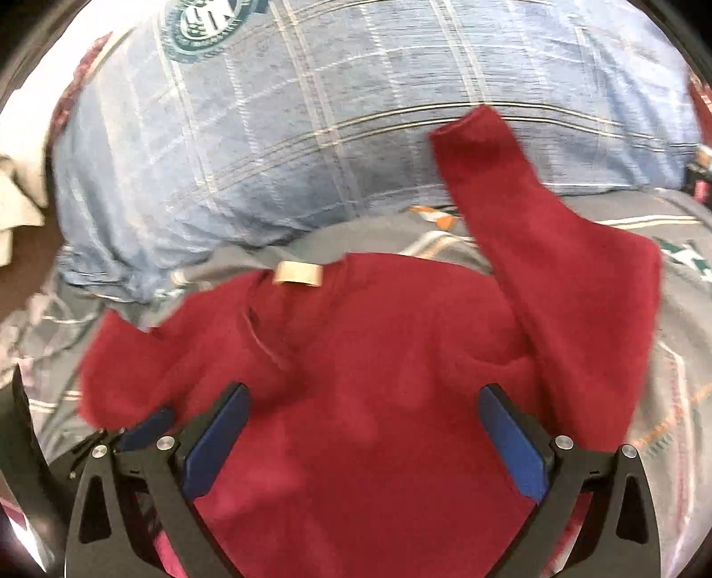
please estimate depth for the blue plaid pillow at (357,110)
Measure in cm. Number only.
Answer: 23
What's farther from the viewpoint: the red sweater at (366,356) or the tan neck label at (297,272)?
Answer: tan neck label
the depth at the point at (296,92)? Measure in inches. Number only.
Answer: 9
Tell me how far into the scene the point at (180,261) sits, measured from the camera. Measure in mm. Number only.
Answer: 336
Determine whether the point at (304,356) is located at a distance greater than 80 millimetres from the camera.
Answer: Yes.
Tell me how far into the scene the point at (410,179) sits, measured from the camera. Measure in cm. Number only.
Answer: 27
